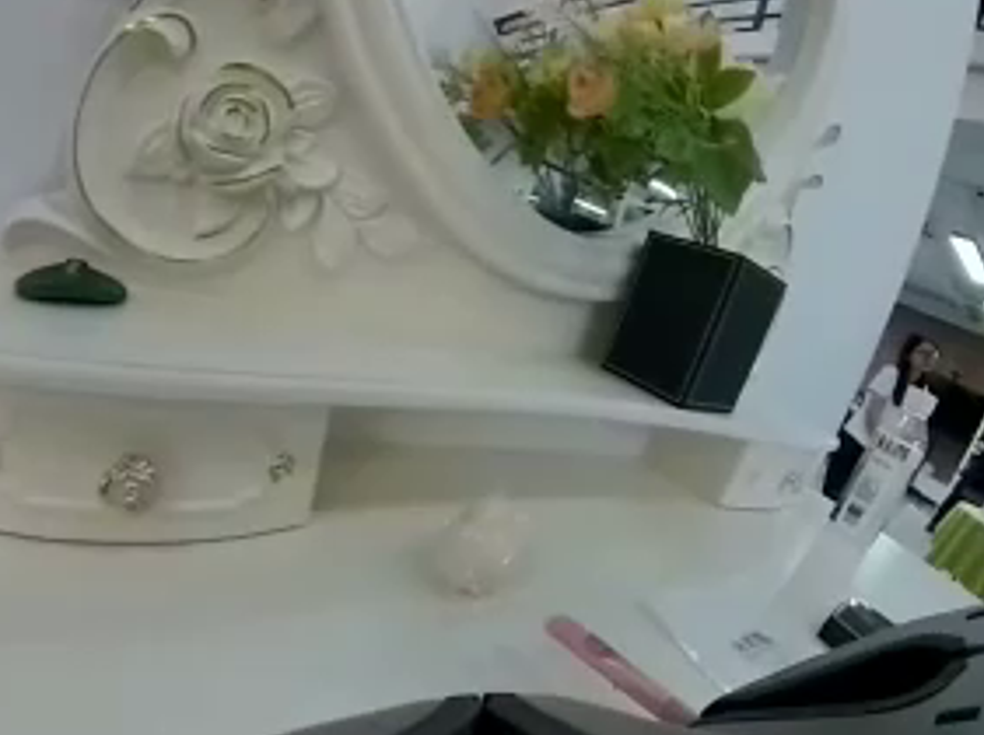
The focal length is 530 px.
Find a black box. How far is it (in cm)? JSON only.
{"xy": [695, 316], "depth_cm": 36.2}
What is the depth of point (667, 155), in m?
0.26
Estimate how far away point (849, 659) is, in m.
0.15
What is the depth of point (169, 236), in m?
0.26
